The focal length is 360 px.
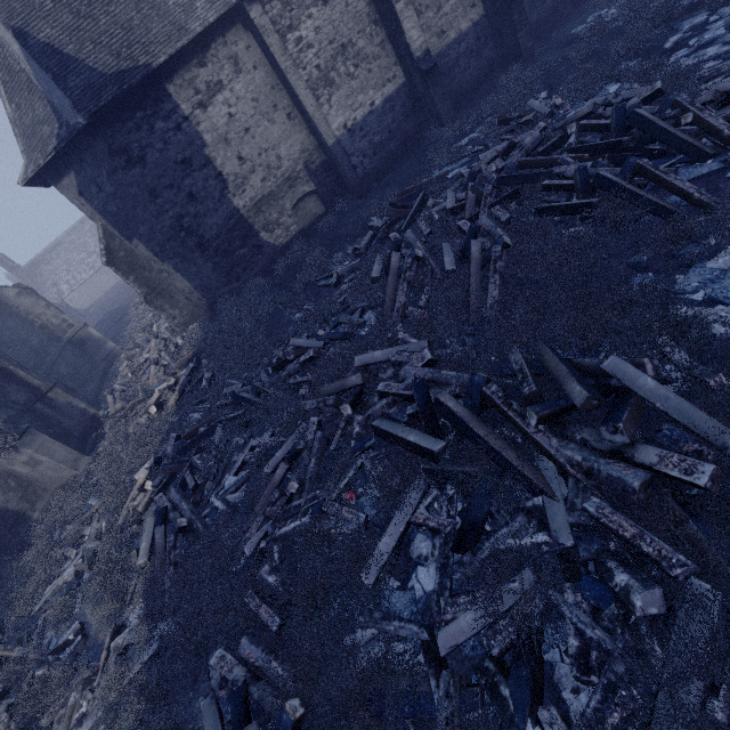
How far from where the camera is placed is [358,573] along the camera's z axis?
4.53 meters

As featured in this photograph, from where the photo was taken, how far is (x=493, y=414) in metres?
4.96

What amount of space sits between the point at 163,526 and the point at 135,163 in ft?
38.2

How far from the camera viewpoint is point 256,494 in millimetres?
6434

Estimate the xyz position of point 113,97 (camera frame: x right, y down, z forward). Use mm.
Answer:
(-7483, -7958, 10859)

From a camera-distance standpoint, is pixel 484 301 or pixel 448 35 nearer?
pixel 484 301

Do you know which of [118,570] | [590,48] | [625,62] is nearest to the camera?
[118,570]

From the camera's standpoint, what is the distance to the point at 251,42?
1223cm

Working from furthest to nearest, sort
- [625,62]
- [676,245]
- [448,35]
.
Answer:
[448,35]
[625,62]
[676,245]

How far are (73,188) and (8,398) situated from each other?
7696 mm

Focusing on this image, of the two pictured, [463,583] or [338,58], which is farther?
[338,58]

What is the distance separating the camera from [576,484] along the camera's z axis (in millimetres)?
3859

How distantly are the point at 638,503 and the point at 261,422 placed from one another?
254 inches

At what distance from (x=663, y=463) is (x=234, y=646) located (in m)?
5.57

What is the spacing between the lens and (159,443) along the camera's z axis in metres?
9.94

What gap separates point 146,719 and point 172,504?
11.6ft

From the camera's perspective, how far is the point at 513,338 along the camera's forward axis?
549 cm

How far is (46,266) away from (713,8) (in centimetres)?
7346

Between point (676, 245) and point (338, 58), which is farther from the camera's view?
point (338, 58)

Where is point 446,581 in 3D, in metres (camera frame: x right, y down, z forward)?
(0.90, 2.38, 4.02)

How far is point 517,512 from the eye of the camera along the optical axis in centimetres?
402

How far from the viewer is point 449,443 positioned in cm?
507

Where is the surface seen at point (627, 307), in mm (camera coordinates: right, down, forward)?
(3368, -738, 4676)
